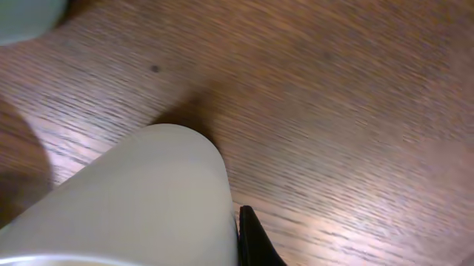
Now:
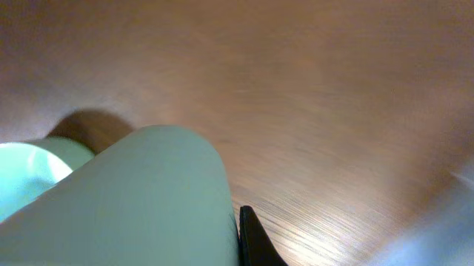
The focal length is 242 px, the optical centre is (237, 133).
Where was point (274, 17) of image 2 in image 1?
out of view
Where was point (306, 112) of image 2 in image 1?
out of view
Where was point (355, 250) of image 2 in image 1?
[456, 245]
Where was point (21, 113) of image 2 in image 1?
out of view
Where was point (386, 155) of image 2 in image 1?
out of view
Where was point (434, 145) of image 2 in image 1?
out of view
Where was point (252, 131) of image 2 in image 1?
[203, 28]
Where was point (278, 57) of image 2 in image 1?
out of view
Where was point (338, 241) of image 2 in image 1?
[419, 232]
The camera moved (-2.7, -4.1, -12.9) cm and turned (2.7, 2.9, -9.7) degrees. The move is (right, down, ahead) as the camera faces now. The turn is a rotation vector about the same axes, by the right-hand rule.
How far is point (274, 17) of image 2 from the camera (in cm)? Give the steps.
In image 1: out of view, so can't triangulate
Depth: about 19.8 cm
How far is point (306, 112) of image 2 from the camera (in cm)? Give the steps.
In image 1: out of view, so can't triangulate
Depth: about 22.2 cm
